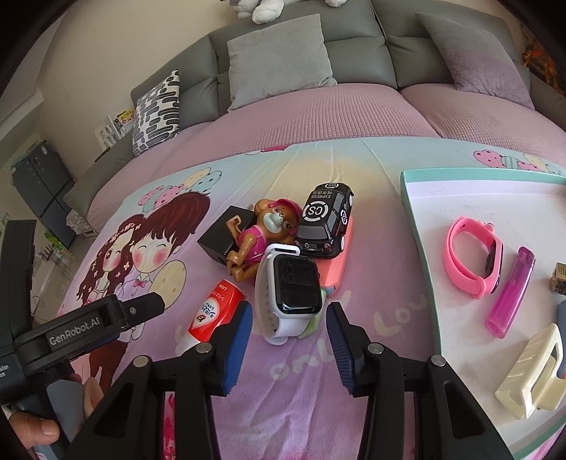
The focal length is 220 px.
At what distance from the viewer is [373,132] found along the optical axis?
0.307 metres

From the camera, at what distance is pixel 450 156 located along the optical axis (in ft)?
0.644

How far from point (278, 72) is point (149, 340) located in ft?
2.605

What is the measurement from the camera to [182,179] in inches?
14.43

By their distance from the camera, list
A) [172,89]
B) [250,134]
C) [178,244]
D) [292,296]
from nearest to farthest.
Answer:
[292,296]
[178,244]
[250,134]
[172,89]

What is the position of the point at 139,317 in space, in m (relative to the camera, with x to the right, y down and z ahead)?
(-0.102, 0.047, 0.119)

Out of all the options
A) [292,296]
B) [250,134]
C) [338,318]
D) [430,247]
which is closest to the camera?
[338,318]

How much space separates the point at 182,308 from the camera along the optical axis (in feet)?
0.600

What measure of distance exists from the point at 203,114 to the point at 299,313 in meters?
1.088

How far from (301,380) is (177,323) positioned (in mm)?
123

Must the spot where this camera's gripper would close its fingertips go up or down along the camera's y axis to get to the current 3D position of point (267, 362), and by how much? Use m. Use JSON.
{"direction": "down", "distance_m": 0.040}

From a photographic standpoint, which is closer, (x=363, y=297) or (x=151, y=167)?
(x=363, y=297)

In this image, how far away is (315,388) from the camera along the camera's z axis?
11.4 centimetres

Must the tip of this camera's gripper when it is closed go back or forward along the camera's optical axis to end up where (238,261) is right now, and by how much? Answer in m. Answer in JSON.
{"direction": "forward", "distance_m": 0.024}

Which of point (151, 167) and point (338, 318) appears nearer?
point (338, 318)

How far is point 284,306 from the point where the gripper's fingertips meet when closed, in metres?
0.017

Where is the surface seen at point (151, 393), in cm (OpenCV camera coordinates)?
(-4.5, 4.8, 5.1)

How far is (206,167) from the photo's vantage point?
36.2 centimetres

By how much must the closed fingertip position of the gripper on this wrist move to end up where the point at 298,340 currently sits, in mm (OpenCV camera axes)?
(7, 25, 8)

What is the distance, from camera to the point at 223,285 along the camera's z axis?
0.162 metres

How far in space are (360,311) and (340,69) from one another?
827 mm

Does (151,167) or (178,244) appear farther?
(151,167)

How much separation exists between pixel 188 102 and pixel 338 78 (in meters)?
0.716

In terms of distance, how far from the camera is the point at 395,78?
1.824 feet

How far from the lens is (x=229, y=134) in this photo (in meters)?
0.474

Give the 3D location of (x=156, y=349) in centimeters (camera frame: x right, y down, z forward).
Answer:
(-12.0, 9.2, 16.0)

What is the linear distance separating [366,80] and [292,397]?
2.953 ft
